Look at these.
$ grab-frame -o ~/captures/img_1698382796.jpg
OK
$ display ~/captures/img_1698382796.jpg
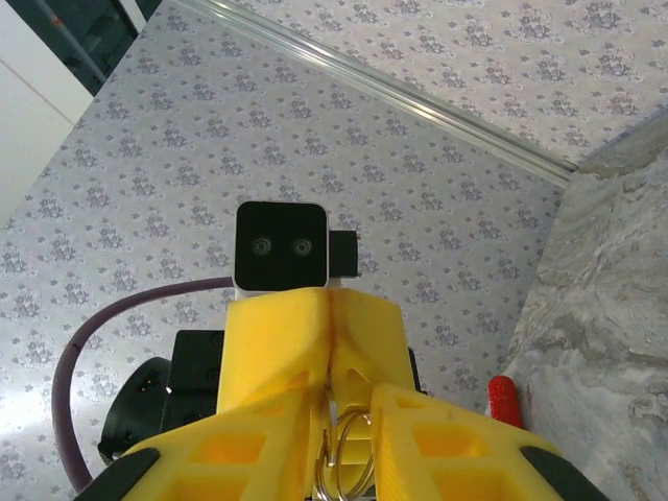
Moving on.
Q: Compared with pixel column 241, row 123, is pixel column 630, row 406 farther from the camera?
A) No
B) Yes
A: A)
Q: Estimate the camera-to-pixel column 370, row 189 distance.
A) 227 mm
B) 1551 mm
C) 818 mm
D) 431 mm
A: C)
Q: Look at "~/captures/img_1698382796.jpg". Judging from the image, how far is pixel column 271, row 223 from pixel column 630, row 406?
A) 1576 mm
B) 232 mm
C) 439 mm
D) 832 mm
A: C)
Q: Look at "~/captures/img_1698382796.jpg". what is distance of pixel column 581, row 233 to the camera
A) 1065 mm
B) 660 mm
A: B)
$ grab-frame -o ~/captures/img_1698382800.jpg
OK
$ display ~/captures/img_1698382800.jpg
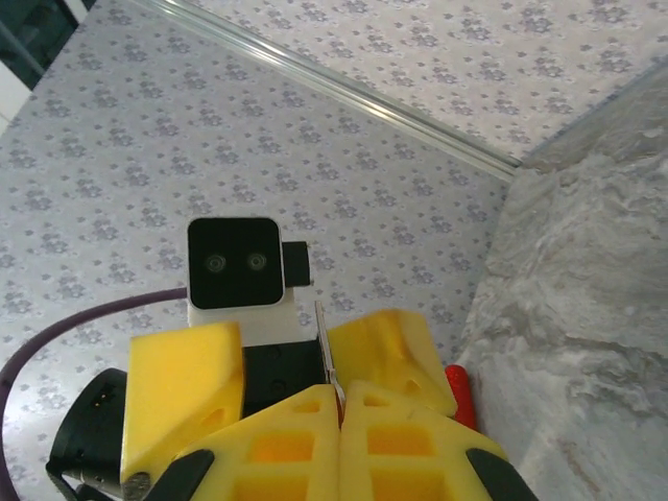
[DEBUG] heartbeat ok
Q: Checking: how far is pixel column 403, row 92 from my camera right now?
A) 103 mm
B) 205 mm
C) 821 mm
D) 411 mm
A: C)
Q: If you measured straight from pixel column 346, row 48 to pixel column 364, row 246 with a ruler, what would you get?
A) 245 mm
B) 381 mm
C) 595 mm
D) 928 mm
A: B)
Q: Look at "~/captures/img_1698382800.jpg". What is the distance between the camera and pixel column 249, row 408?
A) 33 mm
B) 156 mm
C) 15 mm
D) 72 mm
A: B)
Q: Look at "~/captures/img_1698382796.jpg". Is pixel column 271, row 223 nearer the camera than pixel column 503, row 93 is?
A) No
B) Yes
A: B)
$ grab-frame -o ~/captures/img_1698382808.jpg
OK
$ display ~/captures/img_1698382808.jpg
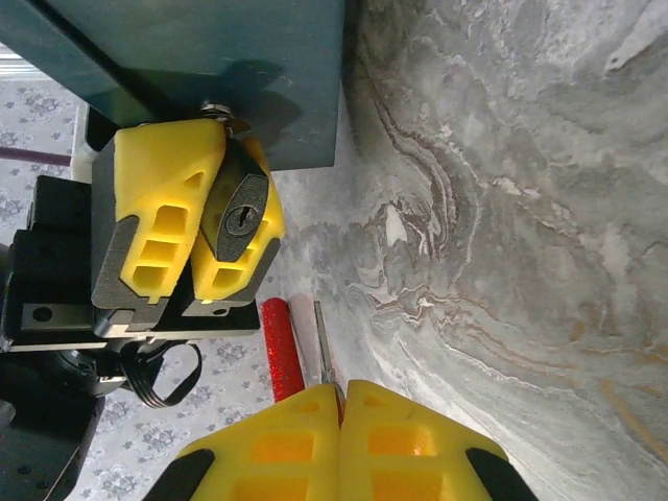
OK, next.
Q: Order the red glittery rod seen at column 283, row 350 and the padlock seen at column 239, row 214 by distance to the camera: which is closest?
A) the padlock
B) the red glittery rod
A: A)
